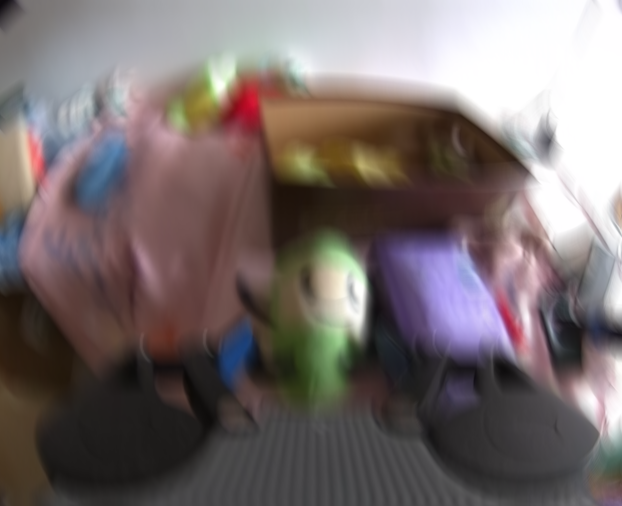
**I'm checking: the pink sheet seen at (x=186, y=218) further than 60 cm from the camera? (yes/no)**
no

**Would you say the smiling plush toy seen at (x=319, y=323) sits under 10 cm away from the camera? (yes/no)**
no

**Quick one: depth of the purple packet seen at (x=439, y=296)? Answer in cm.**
21.0 cm.

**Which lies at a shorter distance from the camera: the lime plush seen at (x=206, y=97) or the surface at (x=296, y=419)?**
The surface at (x=296, y=419) is closer.

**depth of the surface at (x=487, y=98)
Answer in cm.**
That's 61.5 cm.

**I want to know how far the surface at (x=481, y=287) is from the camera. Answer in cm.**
Looks like 22.7 cm.

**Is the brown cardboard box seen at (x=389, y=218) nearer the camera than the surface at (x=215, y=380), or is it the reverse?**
That's the surface at (x=215, y=380).

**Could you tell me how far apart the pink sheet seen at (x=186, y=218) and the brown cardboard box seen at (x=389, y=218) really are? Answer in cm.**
Around 24.5 cm, point to point.

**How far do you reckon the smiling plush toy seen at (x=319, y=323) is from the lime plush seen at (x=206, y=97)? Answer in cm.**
They're about 47.7 cm apart.

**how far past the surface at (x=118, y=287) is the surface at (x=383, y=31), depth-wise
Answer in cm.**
Approximately 18.0 cm.

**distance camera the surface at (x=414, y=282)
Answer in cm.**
The camera is 21.5 cm from the surface at (x=414, y=282).

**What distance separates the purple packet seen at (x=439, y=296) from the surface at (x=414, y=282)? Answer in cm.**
It comes to 2.3 cm.

